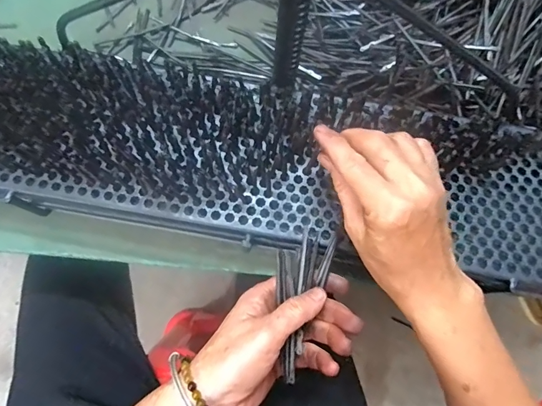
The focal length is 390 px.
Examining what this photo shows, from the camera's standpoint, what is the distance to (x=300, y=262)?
318mm

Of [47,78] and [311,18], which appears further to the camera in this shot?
[311,18]

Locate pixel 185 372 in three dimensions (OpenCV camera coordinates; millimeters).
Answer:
(-59, 115, 273)

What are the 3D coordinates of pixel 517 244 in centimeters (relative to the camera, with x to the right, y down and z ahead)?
(20.4, 3.3, 33.0)

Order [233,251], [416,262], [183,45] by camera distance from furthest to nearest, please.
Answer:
[183,45] → [233,251] → [416,262]

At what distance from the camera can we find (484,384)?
0.252 m

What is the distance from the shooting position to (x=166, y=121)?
331mm

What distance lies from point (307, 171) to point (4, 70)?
273 millimetres

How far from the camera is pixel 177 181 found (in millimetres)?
336

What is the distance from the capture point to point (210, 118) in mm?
344

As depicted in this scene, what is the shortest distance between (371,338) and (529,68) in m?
0.727

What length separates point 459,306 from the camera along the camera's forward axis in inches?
10.03

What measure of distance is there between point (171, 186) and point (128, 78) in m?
0.103

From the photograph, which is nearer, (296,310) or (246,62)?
(296,310)

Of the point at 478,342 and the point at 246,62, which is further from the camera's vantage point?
the point at 246,62

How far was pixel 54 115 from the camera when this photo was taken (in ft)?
1.023

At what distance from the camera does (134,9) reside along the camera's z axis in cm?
47.3

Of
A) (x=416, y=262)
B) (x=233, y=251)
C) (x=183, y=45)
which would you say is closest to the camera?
(x=416, y=262)

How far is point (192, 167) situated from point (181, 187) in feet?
0.065

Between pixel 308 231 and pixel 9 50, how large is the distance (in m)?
0.303

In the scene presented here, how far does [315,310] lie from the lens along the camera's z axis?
29.3 cm

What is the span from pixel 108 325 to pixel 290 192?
334mm

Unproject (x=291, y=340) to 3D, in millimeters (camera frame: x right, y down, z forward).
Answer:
(16, 104, 305)
